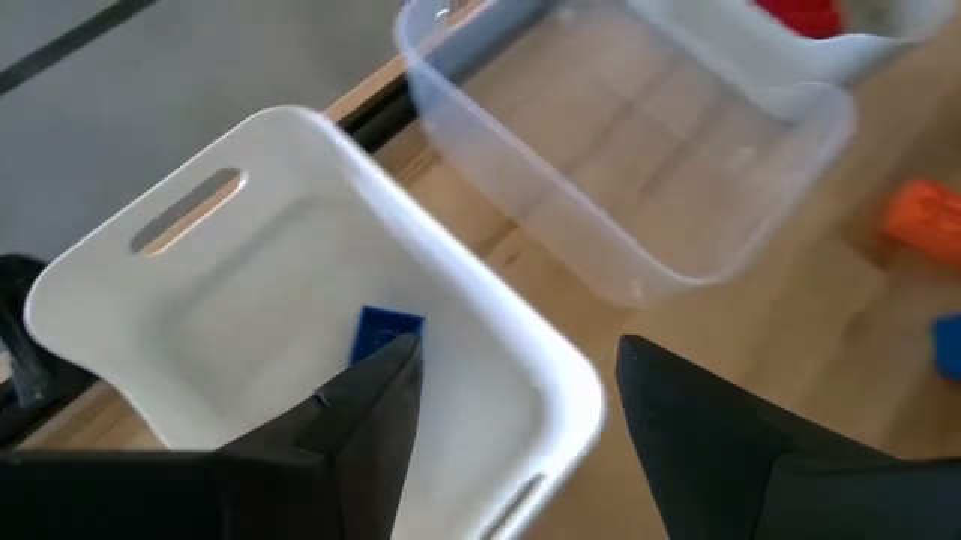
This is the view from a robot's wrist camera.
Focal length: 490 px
Relative to the jaws, the side-to-side position of the orange block seen at <922, 218> is 0.250 m to the right.
Relative to the jaws, the side-to-side position of the blue block seen at <385, 323> is 0.059 m to the left.
The approach-axis offset between the TCP and the orange block seen at <922, 218> is 0.185 m.
The remaining forward travel before the fingers are even with the blue block seen at <385, 323> is 0.121 m.
